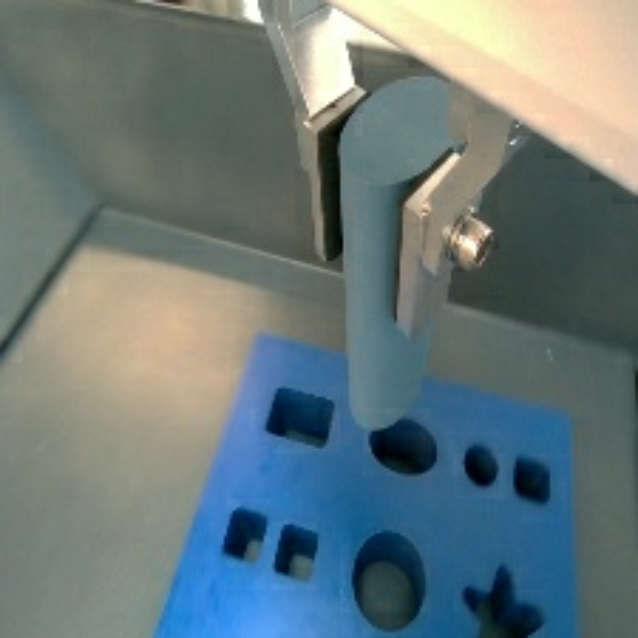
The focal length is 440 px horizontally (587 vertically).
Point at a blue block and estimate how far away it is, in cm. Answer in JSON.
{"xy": [466, 500], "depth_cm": 27.8}
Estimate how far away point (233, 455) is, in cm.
28.9
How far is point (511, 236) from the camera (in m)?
0.358
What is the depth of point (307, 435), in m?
0.348
